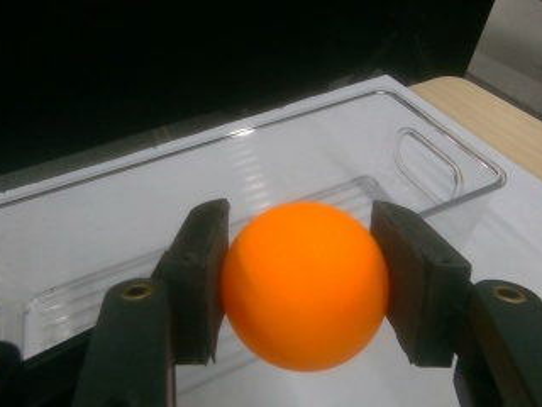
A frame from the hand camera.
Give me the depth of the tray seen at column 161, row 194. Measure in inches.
Approximately 8.5 inches.

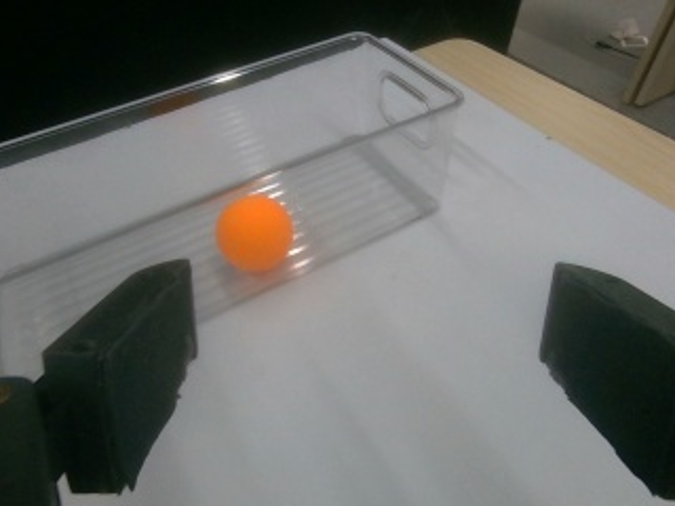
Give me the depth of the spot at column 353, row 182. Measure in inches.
Approximately 9.0 inches.

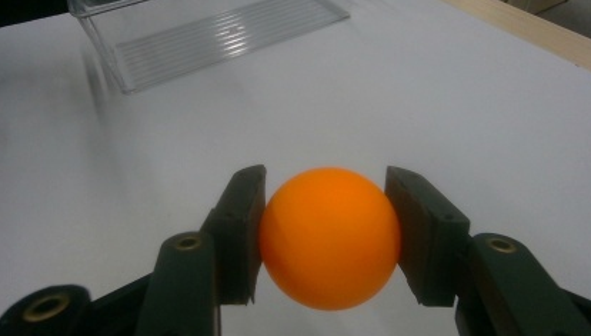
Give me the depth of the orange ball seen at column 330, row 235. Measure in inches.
Approximately 2.8 inches.

